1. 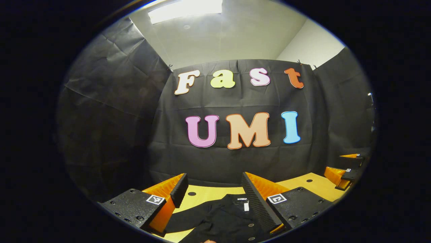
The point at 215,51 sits 173.3 centimeters from the camera.
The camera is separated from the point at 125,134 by 53.8 centimeters.
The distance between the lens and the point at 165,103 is 100.7 centimeters.
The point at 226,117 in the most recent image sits 81.2 centimeters from the camera.
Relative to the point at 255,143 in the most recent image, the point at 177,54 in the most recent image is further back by 107.2 centimeters.
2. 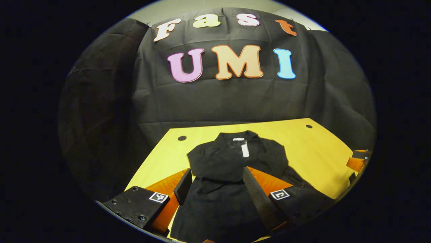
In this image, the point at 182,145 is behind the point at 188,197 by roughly 28.2 centimeters.
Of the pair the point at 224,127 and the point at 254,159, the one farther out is the point at 224,127.
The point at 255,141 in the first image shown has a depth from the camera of 72.8 centimeters.
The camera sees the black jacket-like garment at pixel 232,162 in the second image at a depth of 34.3 centimeters.
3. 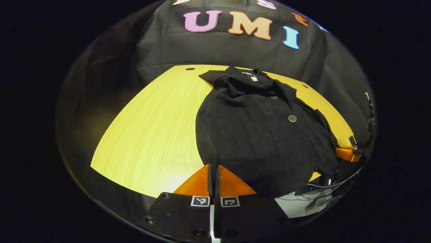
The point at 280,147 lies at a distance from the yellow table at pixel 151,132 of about 24.0 centimeters.
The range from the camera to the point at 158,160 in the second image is 38.5 centimeters.
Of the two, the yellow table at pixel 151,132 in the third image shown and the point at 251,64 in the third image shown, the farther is the point at 251,64 in the third image shown.
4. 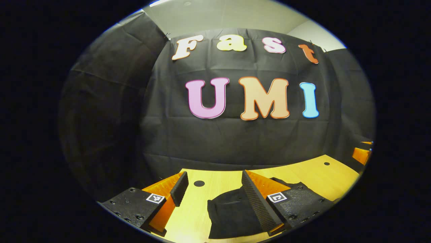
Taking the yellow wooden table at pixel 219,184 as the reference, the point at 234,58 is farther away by 16.7 centimeters.
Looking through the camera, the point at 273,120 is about 58.3 centimeters away.
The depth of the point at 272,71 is 53.8 centimeters.
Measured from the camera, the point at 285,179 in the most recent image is 38.7 centimeters away.
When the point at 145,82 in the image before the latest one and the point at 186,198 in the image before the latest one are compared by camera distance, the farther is the point at 145,82 in the image before the latest one.
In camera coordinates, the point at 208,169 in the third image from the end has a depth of 31.3 centimeters.
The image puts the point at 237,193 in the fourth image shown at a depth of 33.1 centimeters.
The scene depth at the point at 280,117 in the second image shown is 71.0 centimeters.
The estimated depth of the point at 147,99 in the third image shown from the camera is 26.2 centimeters.
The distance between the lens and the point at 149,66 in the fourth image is 62.2 centimeters.
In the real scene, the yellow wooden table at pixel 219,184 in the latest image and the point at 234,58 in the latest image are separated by 84.7 centimeters, point to point.
